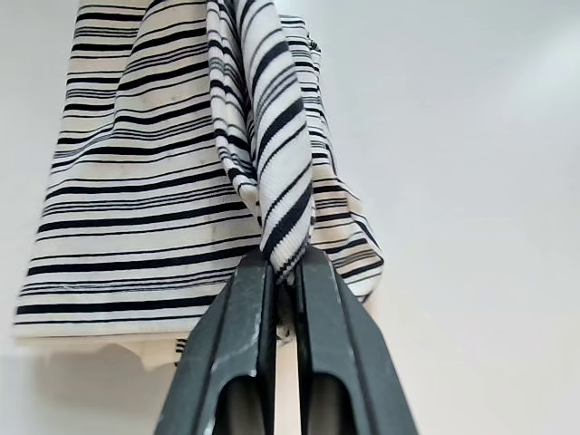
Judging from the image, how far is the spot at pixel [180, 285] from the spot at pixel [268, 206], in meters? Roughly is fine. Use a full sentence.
The distance separating the spot at pixel [180, 285] and the spot at pixel [268, 206] is roughly 0.07 meters.
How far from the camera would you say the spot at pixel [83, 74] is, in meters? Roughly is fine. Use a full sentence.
The camera sees the spot at pixel [83, 74] at a depth of 0.17 meters.
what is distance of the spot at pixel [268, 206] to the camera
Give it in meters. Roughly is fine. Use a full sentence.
Along the camera's viewing axis, the spot at pixel [268, 206] is 0.08 meters out.
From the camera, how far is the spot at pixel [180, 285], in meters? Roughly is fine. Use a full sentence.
Looking through the camera, the spot at pixel [180, 285] is about 0.12 meters away.
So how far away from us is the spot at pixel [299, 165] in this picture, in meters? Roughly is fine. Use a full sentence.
In camera coordinates, the spot at pixel [299, 165] has a depth of 0.08 meters.
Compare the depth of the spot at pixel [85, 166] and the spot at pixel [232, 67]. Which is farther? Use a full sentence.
Given the spot at pixel [85, 166] and the spot at pixel [232, 67], the farther one from the lens is the spot at pixel [85, 166].
